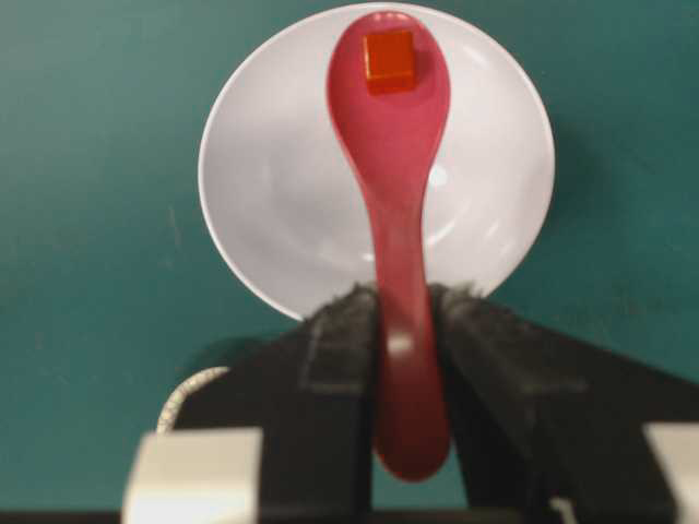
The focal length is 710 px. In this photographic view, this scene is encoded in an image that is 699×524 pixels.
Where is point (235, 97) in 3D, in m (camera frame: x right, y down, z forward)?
(-0.050, -0.080, 0.325)

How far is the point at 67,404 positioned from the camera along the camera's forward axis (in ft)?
1.171

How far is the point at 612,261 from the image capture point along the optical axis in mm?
348

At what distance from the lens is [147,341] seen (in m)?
0.362

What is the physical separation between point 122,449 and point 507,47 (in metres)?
0.289

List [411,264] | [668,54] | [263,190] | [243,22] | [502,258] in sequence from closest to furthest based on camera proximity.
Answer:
1. [411,264]
2. [502,258]
3. [263,190]
4. [668,54]
5. [243,22]

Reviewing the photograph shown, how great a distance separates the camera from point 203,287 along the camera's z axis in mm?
366

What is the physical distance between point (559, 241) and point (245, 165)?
0.159 m

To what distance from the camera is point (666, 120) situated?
0.364 metres

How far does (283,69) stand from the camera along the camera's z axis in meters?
0.336

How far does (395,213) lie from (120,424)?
248 millimetres

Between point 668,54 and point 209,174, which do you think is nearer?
point 209,174

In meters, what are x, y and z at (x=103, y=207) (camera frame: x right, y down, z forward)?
(-0.131, -0.035, 0.385)

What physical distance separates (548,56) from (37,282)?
0.979 ft

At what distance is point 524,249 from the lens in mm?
283

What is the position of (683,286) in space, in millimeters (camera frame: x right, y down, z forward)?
(163, 7, 342)

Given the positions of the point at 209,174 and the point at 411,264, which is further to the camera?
the point at 209,174

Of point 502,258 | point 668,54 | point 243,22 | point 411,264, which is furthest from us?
point 243,22

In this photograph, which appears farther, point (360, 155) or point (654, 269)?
point (654, 269)

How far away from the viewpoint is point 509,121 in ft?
1.058

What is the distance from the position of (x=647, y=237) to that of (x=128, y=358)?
0.874 feet

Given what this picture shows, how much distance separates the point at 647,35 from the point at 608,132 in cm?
6.1

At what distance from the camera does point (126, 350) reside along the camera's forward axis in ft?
1.186
